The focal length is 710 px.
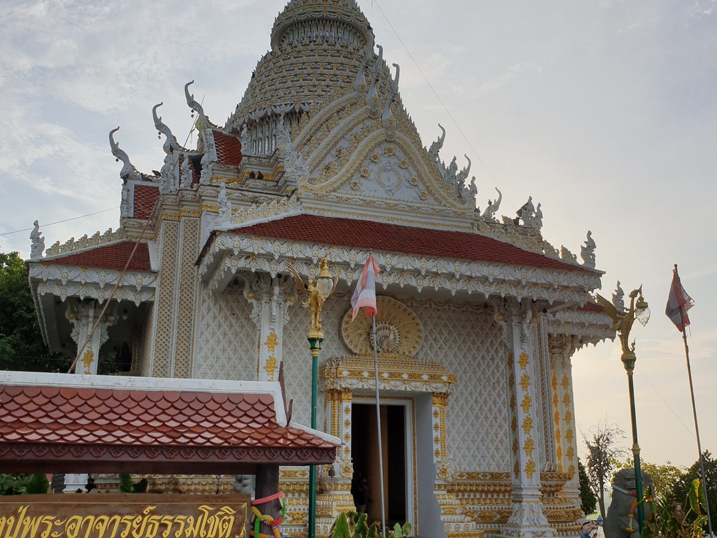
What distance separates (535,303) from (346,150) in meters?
5.26

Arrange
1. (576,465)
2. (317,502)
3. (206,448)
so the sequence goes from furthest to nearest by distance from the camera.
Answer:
(576,465) > (317,502) > (206,448)

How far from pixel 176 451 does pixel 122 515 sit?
2.03 feet

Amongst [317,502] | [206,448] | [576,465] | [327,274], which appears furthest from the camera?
[576,465]

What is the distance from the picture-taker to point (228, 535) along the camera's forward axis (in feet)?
18.9

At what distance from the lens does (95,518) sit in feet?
18.2

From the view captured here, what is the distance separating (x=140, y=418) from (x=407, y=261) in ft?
24.0

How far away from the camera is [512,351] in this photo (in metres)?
14.3

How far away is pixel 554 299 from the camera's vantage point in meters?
13.8

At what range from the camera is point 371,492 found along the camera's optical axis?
1652cm

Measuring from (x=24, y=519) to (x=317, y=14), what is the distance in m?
19.0

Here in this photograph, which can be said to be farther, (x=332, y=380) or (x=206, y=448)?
(x=332, y=380)

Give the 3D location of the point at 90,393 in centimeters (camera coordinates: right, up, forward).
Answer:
(-237, -110, 629)

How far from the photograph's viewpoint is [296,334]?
45.1 feet

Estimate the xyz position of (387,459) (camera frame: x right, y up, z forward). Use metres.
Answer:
(0.68, -4.49, 16.78)

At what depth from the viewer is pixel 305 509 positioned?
40.3 feet

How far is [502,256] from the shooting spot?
13.8 metres

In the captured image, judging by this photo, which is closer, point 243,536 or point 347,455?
point 243,536

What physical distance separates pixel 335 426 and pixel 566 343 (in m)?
8.94

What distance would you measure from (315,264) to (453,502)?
5190 mm

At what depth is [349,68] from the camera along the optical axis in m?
20.4

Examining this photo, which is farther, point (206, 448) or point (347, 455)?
point (347, 455)

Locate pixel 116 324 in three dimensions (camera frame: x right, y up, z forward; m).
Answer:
(-6.01, -1.38, 17.63)
